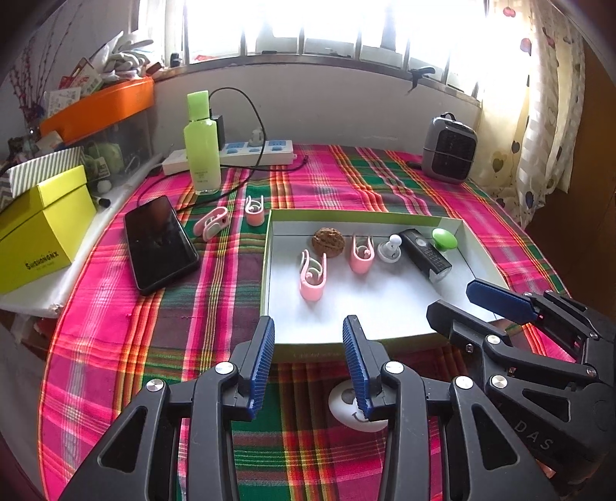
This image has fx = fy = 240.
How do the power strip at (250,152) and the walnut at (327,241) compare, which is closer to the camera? Closer: the walnut
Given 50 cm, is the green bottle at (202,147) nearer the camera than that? yes
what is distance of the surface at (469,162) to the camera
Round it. Depth: 38 cm.
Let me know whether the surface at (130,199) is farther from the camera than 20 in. no
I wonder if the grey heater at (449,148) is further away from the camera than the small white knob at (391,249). yes
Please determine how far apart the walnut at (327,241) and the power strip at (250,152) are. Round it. Around 27 cm, point to point.
